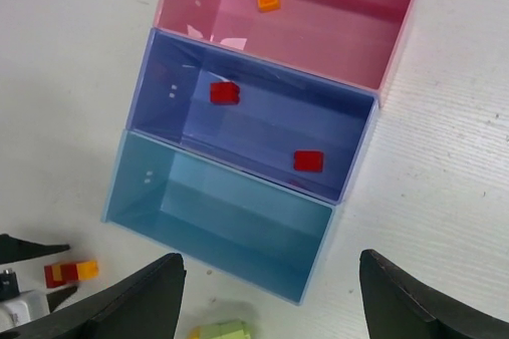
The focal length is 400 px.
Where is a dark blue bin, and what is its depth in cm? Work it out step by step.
Position in the image: (290, 110)
Opposite edges: (140, 73), (358, 150)
Span in the image = sqrt((358 - 140)^2 + (150 - 73)^2) = 231 px
Real span ≈ 17.3 cm
Distance from the camera = focal length * real span / span in the image = 400 * 17.3 / 231 = 30.0 cm
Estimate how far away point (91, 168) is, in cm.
38.8
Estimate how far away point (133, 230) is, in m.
0.30
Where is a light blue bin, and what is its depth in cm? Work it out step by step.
Position in the image: (259, 231)
Opposite edges: (113, 179), (317, 255)
Span in the image = sqrt((317 - 113)^2 + (255 - 179)^2) = 218 px
Real span ≈ 17.3 cm
Distance from the camera = focal length * real span / span in the image = 400 * 17.3 / 218 = 31.7 cm
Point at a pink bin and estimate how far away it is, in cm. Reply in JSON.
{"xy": [337, 27], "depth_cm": 31.3}
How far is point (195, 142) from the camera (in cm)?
35.3
